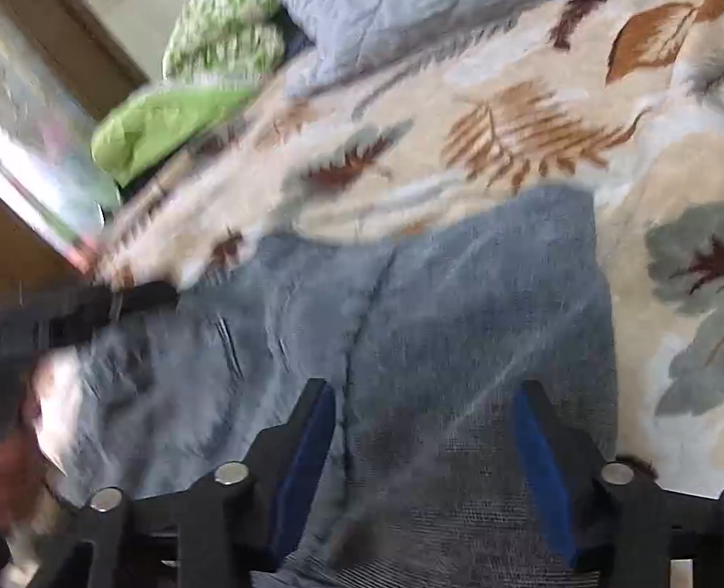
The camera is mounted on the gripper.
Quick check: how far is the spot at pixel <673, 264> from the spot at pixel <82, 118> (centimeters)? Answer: 138.7 cm.
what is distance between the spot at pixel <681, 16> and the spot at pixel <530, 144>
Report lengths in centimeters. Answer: 22.8 cm.
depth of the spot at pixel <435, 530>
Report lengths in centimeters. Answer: 13.3 cm.
